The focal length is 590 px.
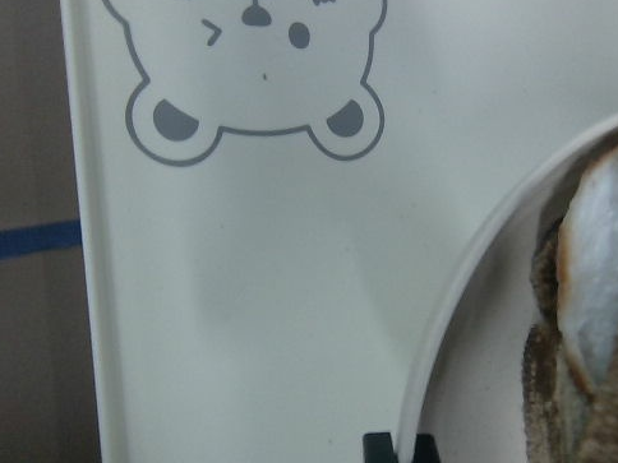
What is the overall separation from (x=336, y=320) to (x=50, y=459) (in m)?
0.109

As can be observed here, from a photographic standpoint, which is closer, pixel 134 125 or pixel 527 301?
pixel 527 301

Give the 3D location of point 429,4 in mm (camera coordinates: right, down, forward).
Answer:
(48, -90, 236)

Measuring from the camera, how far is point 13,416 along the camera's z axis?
0.201 meters

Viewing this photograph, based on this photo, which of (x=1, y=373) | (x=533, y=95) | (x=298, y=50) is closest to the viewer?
(x=1, y=373)

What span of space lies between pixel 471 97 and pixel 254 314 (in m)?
0.122

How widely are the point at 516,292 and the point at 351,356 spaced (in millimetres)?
78

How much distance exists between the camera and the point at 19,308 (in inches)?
7.99

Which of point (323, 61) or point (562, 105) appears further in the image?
point (562, 105)

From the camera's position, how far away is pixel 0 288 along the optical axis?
0.202m

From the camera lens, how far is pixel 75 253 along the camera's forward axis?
0.208 meters

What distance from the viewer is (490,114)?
0.241 metres

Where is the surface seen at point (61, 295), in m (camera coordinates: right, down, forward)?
(-0.083, 0.022, 0.206)

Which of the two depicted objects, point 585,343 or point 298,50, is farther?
point 298,50

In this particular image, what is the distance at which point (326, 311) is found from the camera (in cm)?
22.3

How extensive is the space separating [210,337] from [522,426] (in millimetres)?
109

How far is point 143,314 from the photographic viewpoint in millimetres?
207

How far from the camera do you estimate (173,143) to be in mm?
213

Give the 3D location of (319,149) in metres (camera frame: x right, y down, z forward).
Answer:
(0.004, -0.031, 0.225)

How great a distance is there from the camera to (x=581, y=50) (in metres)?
0.250

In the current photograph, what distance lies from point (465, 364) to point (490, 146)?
0.364ft

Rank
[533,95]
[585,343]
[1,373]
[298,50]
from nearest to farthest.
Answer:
[585,343] → [1,373] → [298,50] → [533,95]

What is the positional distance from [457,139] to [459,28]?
44 millimetres
